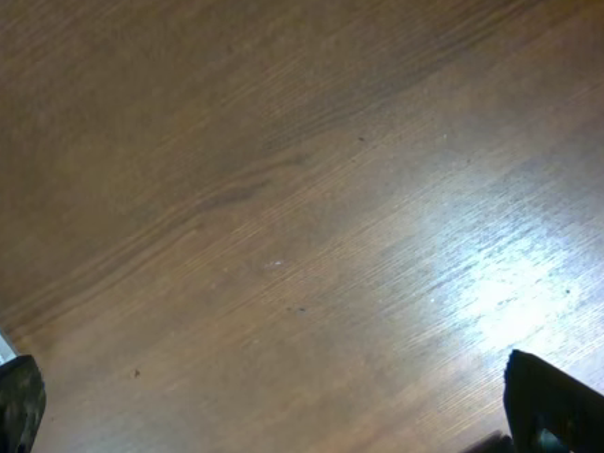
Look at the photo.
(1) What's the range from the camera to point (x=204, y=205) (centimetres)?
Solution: Somewhere near 34.6cm.
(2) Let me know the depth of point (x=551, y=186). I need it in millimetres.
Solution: Around 379mm.
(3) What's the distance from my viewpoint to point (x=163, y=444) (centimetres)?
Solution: Close to 38.8cm.
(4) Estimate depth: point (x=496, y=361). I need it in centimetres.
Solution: It's 41.0cm away.
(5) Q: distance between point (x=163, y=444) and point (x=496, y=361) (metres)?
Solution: Roughly 0.304m.
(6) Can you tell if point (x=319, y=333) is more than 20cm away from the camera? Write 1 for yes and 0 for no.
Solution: 1
